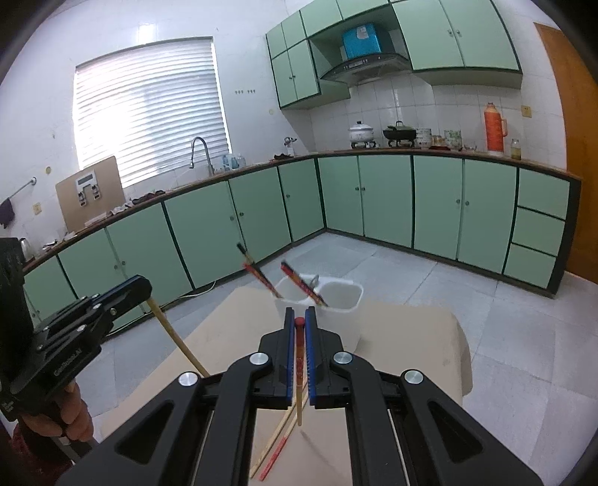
Q1. How much distance separates the camera from the spot at pixel column 224, row 290, in feet? Roughly is fine.
A1. 5 ft

Q2. Tell me the distance from the camera to the spot at pixel column 156, row 260.
Options: 14 ft | 8 ft | 4 ft
A2. 4 ft

Q3. Where along the depth axis is the spot at pixel column 410, row 193, counting from the camera?
Options: 5 ft | 10 ft
A3. 5 ft

Q4. Which of the two, the spot at pixel column 469, row 344 or the spot at pixel column 428, row 97, is further from the camera?
Options: the spot at pixel column 428, row 97 | the spot at pixel column 469, row 344
A4. the spot at pixel column 428, row 97

Q5. For the spot at pixel column 399, row 326 and the spot at pixel column 386, row 110, which is farther from the camera?
Options: the spot at pixel column 399, row 326 | the spot at pixel column 386, row 110
A5. the spot at pixel column 386, row 110

Q6. How much distance lies between the spot at pixel column 399, row 326 and the spot at pixel column 410, row 193, point to point?
Options: 1 ft | 8 ft | 4 ft | 2 ft
A6. 4 ft

